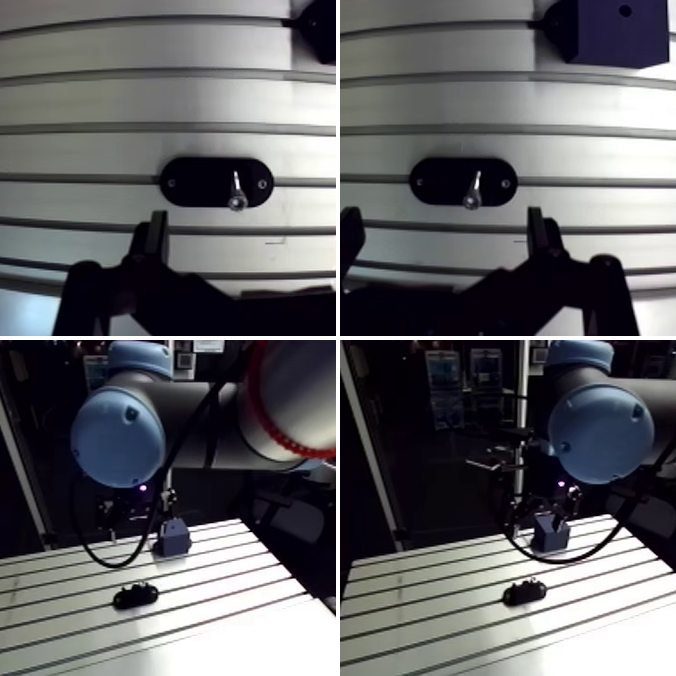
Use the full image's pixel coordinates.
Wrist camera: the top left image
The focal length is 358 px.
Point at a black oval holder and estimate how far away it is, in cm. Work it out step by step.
Position in the image: (191, 181)
Edges: (158, 181), (275, 185)
Apparent span = √((275 − 158)² + (185 − 181)²) = 117 px
True span ≈ 10.7 cm
Depth = focal length × true span ÷ apparent span = 358 × 10.7 ÷ 117 = 32.7 cm
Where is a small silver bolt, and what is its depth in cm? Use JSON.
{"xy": [236, 190], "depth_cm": 28.9}
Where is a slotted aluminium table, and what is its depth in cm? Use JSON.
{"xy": [33, 111], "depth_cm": 32.6}
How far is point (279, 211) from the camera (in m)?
0.337
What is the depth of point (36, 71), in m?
0.316
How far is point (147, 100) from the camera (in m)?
0.319
